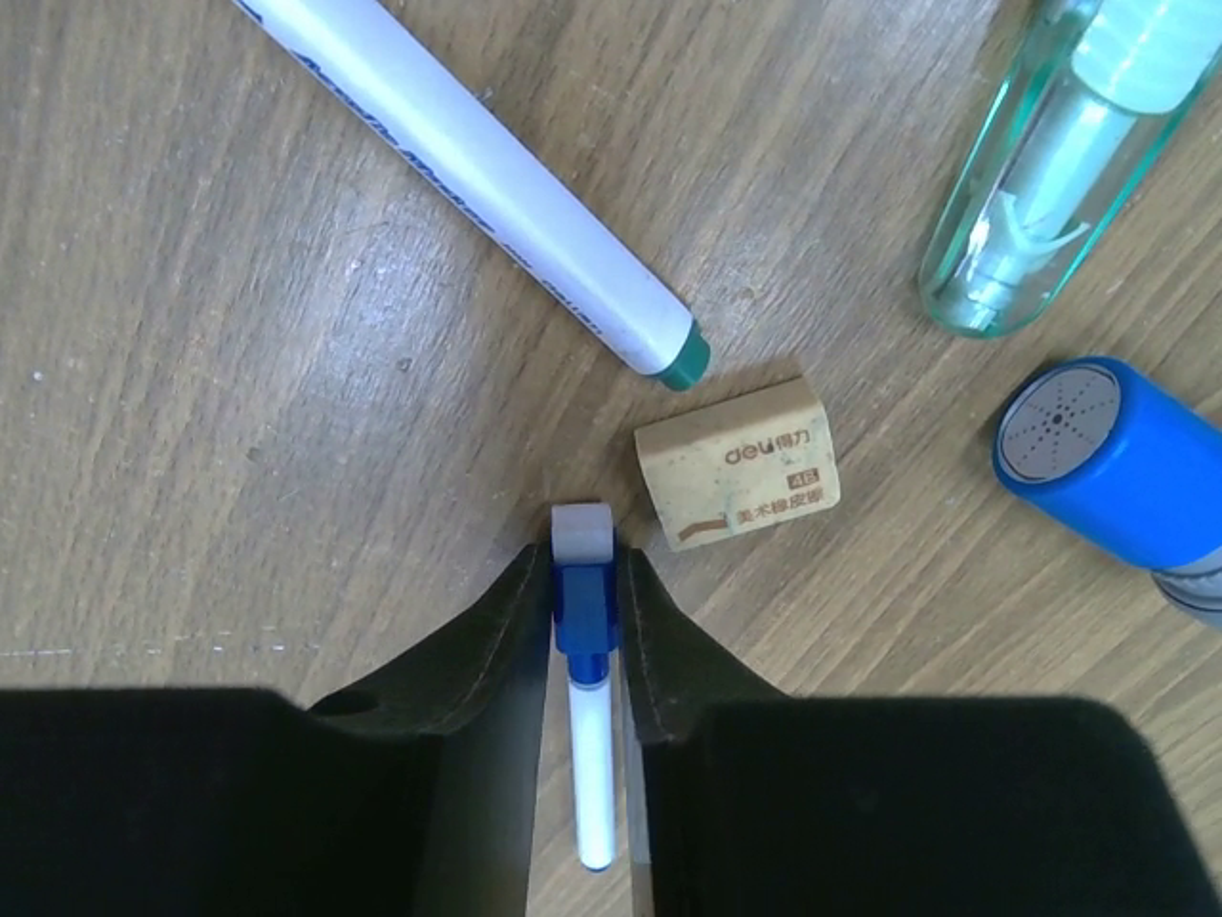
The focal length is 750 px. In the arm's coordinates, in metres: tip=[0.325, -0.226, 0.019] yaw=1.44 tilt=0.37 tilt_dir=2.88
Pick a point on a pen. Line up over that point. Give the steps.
Pen: pixel (350, 42)
Spot straight below the gripper: (583, 561)
Gap right in the picture: about -0.028 m
Gap up in the picture: about 0.090 m
Picture right, in the arm's axes = (cos(yaw), sin(yaw)) = (cos(1.44), sin(1.44)) = (0.130, 0.991)
Picture up, in the arm's axes = (-sin(yaw), cos(yaw)) = (-0.991, 0.130)
Move = gap right * picture right + gap up * picture up = -0.028 * (0.130, 0.991) + 0.090 * (-0.991, 0.130) = (-0.093, -0.016) m
Target = tip + move = (0.325, -0.226) + (-0.093, -0.016) = (0.232, -0.242) m
Distance to move = sqrt((-0.093)^2 + (-0.016)^2) = 0.094 m
Lined up to begin with (within 0.02 m)? 0.094 >= 0.02, so no
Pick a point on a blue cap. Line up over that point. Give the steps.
Blue cap: pixel (1096, 447)
Spot straight below the gripper: (583, 561)
Gap right in the picture: about 0.081 m
Gap up in the picture: about 0.035 m
Picture right, in the arm's axes = (cos(yaw), sin(yaw)) = (cos(1.44), sin(1.44)) = (0.130, 0.991)
Picture up, in the arm's axes = (-sin(yaw), cos(yaw)) = (-0.991, 0.130)
Move = gap right * picture right + gap up * picture up = 0.081 * (0.130, 0.991) + 0.035 * (-0.991, 0.130) = (-0.024, 0.085) m
Target = tip + move = (0.325, -0.226) + (-0.024, 0.085) = (0.301, -0.141) m
Distance to move = sqrt((-0.024)^2 + 0.085^2) = 0.088 m
Lined up to begin with (within 0.02 m)? 0.088 >= 0.02, so no
